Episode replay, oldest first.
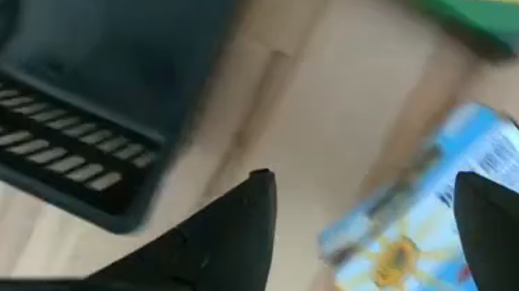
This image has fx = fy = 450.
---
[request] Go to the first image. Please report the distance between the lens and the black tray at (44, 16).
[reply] 190 mm
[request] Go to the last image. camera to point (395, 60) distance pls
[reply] 161 mm
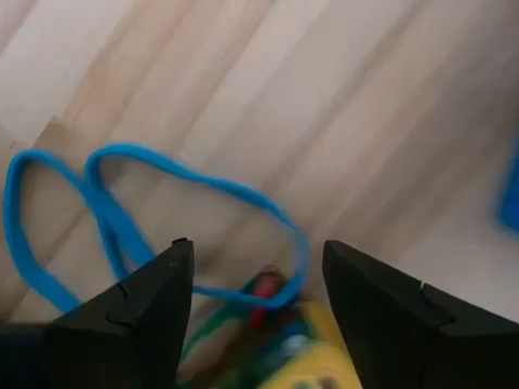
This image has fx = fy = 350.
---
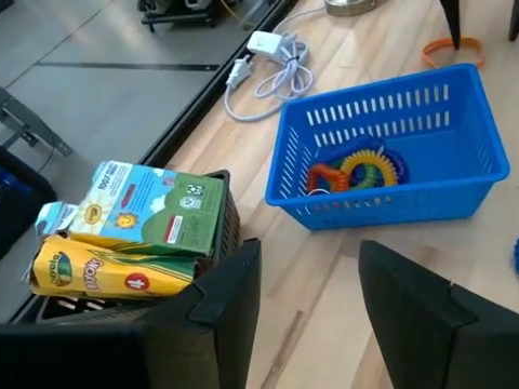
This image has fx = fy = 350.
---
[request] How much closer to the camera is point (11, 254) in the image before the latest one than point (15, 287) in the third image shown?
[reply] 1728 mm
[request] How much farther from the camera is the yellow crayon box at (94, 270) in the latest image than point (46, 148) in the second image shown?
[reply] 122 mm
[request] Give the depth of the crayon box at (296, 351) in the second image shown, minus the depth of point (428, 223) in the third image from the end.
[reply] -32 mm
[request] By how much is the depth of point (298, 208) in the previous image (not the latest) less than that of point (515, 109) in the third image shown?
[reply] 164 mm
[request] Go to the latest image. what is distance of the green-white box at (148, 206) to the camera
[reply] 265 mm
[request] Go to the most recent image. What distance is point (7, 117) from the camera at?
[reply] 2521 mm
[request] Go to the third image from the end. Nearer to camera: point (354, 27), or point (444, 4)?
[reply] Point (444, 4)
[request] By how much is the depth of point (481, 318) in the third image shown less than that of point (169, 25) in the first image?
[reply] 120 mm
